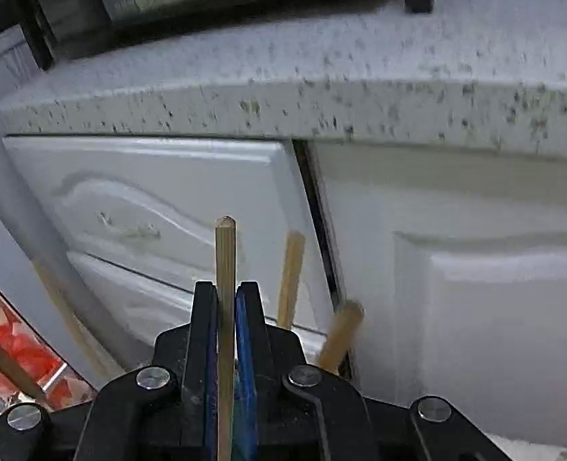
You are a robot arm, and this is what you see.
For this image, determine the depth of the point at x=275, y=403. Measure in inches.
The camera is 3.1in from the point at x=275, y=403.
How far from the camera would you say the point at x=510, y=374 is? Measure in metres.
Close to 0.348m.
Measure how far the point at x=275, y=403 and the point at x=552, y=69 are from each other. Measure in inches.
7.6in or so.
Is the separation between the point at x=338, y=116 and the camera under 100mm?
No
